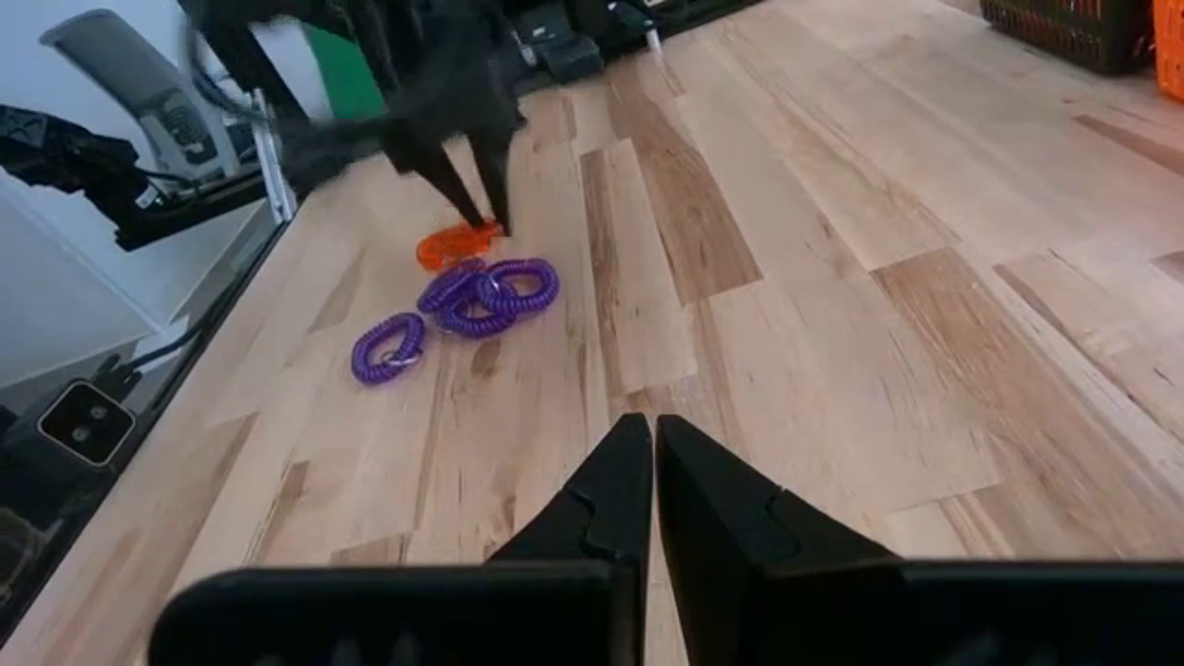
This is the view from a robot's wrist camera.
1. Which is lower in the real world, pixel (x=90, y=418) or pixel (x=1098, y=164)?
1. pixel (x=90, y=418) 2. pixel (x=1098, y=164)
2
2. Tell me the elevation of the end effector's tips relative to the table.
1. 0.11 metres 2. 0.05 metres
1
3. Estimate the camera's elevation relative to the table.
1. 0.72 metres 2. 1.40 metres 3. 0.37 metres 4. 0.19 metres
4
